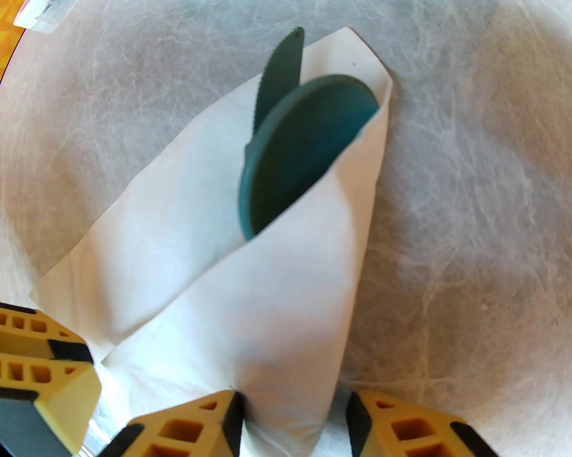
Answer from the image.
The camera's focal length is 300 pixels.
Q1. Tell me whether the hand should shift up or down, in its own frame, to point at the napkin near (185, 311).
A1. Up

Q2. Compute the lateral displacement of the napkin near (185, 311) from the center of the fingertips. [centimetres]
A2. Left by 4 centimetres

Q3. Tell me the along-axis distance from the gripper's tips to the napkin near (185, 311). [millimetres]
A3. 18 millimetres

